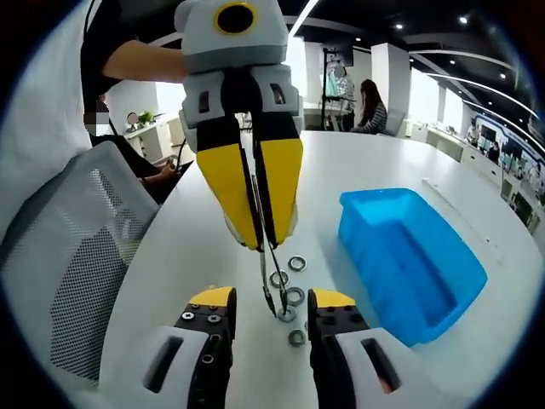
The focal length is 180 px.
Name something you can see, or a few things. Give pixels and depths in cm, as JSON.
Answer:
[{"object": "washer", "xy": [287, 314], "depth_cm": 13.1}]

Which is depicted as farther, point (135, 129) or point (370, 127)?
point (135, 129)

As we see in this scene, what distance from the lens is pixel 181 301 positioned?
0.452 ft

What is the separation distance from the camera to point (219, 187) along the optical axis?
73 millimetres

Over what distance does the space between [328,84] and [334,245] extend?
6.277 feet

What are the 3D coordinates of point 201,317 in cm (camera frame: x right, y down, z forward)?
(-3.4, 5.2, 6.9)

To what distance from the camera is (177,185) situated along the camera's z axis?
0.333 meters

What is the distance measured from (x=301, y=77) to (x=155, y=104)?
3.470m

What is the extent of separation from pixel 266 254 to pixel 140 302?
5.91 inches

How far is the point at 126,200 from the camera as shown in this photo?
21.2 cm

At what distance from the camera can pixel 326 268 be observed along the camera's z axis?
168 mm

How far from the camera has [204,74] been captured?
0.319 ft

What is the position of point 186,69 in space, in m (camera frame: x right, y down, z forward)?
(-0.064, -0.103, 0.092)

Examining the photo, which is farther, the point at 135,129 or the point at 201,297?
the point at 135,129

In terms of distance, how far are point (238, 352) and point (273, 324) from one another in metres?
0.038

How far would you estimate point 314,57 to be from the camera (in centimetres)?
290.9

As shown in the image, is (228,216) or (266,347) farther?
(266,347)

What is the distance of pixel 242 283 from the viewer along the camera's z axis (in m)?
0.158
